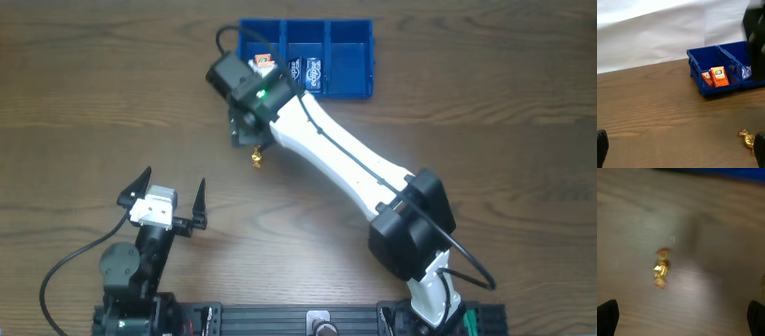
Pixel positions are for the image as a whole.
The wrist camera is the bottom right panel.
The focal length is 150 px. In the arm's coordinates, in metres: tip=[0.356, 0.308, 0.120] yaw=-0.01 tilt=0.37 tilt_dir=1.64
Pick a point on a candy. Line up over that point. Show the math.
Candy: at (661, 268)
Where the gripper would land: (688, 262)
Gap right in the picture ~ -0.039 m
Gap up in the picture ~ -0.008 m
Picture right, in the arm's axes = (cos(yaw), sin(yaw)) = (cos(-0.01), sin(-0.01)) = (1.000, -0.010)
Picture up, in the arm's axes = (-sin(yaw), cos(yaw)) = (0.010, 1.000)
Move = gap right * picture right + gap up * picture up = -0.039 * (1.000, -0.010) + (-0.008) * (0.010, 1.000) = (-0.039, -0.008) m
Goal = tip + move = (0.356, 0.308) + (-0.039, -0.008) = (0.317, 0.300) m
Distance to move = sqrt((-0.039)**2 + (-0.008)**2) = 0.040 m
Lined up to begin with (within 0.02 m)? 0.040 >= 0.02, so no
